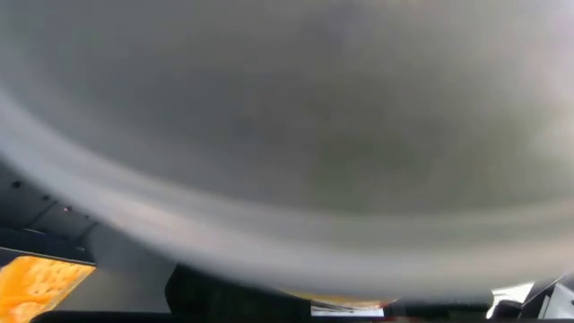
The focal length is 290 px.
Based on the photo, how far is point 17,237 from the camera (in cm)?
19.6

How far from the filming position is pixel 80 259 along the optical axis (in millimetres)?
238
